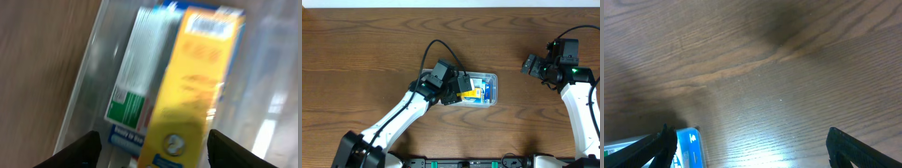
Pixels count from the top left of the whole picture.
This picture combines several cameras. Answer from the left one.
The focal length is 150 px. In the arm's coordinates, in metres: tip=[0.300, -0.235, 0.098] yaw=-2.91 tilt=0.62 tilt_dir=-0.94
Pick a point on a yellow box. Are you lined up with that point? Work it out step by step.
Yellow box: pixel (186, 93)
Going straight down, the gripper lands at: (156, 131)
Error right in the picture ≈ 0.023 m
Error up in the picture ≈ 0.028 m
Picture right, in the arm's axes = (cos(yaw), sin(yaw)) = (cos(-2.91), sin(-2.91)) = (-0.973, -0.230)
Picture up, in the arm's axes = (-sin(yaw), cos(yaw)) = (0.230, -0.973)
Move = error right × picture right + error up × picture up = 0.023 × (-0.973, -0.230) + 0.028 × (0.230, -0.973) = (-0.016, -0.033) m
Goal = tip + move = (0.300, -0.235) + (-0.016, -0.033) = (0.284, -0.268) m
Distance to move = √((-0.016)² + (-0.033)²) = 0.037 m
Lined up (within 0.02 m)? 0.037 ≥ 0.02, so no
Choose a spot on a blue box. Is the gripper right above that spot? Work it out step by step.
Blue box: pixel (121, 134)
Going straight down, the gripper lands at: (156, 131)
Error right in the picture ≈ -0.055 m
Error up in the picture ≈ -0.018 m
Picture right, in the arm's axes = (cos(yaw), sin(yaw)) = (cos(-2.91), sin(-2.91)) = (-0.973, -0.230)
Picture up, in the arm's axes = (-sin(yaw), cos(yaw)) = (0.230, -0.973)
Move = error right × picture right + error up × picture up = -0.055 × (-0.973, -0.230) + (-0.018) × (0.230, -0.973) = (0.049, 0.030) m
Goal = tip + move = (0.300, -0.235) + (0.049, 0.030) = (0.349, -0.205) m
Distance to move = √(0.049² + 0.030²) = 0.057 m
Lined up (within 0.02 m)? 0.057 ≥ 0.02, so no
